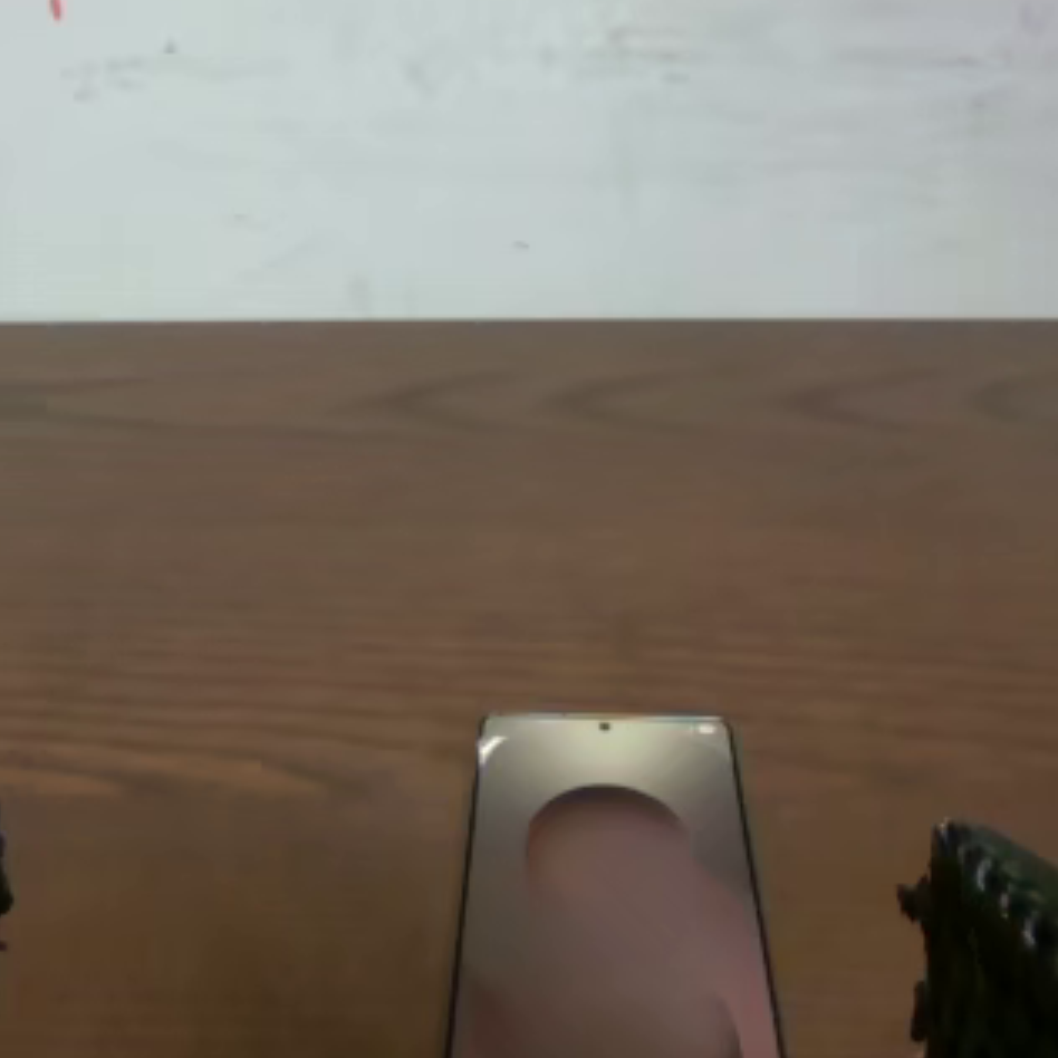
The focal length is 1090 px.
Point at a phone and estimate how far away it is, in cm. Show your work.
Location: (614, 969)
Opposite edges: (463, 905), (758, 905)
Apparent size = 758 − 463 = 295 px
True size ≈ 7.8 cm
Distance from the camera = focal length × true size / apparent size = 1090 × 7.8 / 295 = 28.8 cm
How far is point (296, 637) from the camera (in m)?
0.381
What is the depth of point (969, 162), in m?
0.571
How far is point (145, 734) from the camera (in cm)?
34.2
